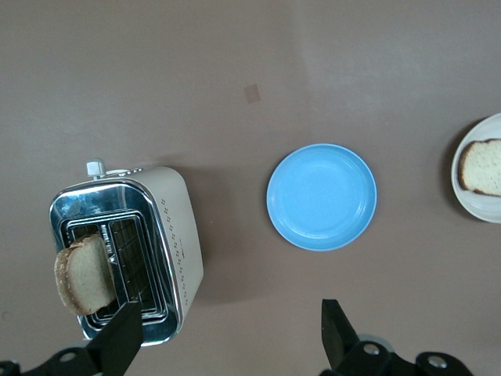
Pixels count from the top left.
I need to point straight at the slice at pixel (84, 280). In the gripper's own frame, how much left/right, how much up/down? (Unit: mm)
The alignment correction needed for the slice at pixel (84, 280) in the gripper frame is 209 millimetres to the left and 73 millimetres down.
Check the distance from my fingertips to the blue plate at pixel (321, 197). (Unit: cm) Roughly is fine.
The Euclidean distance from the gripper fingertips to the blue plate at pixel (321, 197) is 43 centimetres.
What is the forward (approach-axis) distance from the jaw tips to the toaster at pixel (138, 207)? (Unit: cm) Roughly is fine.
The remaining forward travel before the fingers are even with the toaster at pixel (138, 207) is 23 centimetres.
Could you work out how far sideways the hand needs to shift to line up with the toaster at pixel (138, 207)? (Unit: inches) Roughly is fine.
The side-to-side move that centers the gripper on the toaster at pixel (138, 207) is 6 inches to the left.
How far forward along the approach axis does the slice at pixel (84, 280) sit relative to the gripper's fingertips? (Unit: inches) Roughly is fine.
Projected onto the approach axis, the distance from the fingertips to the slice at pixel (84, 280) comes to 9 inches.
